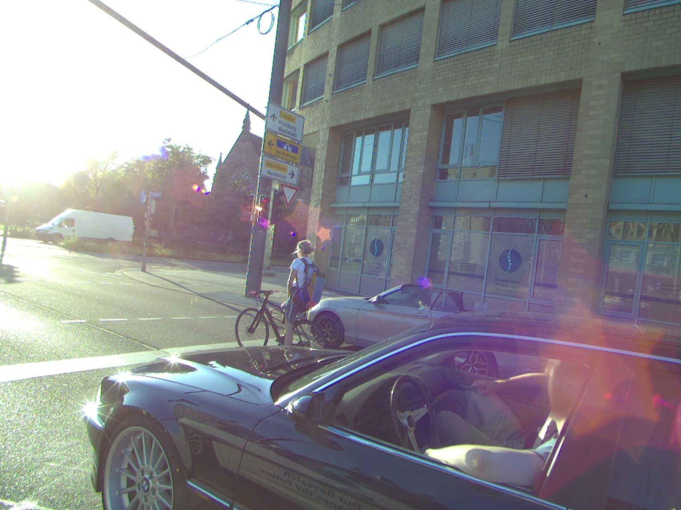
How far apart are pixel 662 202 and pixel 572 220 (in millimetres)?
2099

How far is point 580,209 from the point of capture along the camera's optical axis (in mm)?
10852

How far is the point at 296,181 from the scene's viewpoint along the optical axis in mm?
14199

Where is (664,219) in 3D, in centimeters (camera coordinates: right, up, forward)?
(815, 87, 1034)

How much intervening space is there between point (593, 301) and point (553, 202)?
9.83ft

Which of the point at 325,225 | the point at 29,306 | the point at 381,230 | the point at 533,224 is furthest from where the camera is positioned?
the point at 325,225

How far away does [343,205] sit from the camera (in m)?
18.0

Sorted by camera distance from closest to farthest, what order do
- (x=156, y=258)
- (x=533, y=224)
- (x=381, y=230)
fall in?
(x=533, y=224) → (x=381, y=230) → (x=156, y=258)

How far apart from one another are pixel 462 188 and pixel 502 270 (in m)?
3.01

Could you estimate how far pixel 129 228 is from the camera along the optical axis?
37087mm

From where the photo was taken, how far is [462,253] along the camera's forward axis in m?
13.9

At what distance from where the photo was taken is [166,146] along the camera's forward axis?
49.7 meters

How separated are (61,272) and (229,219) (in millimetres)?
41465

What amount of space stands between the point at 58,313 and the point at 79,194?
86.1m

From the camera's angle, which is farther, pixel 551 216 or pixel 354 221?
pixel 354 221

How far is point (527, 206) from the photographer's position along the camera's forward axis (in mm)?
12207

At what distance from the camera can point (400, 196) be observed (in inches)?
627

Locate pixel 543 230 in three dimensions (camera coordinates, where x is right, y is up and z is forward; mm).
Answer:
(7367, 869, 15032)

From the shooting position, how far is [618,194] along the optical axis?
433 inches

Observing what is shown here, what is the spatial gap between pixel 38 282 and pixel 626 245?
15551 millimetres

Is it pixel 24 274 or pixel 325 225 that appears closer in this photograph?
pixel 24 274

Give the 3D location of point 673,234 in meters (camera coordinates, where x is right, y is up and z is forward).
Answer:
(9.97, 0.58, 12.29)

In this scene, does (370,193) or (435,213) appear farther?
(370,193)
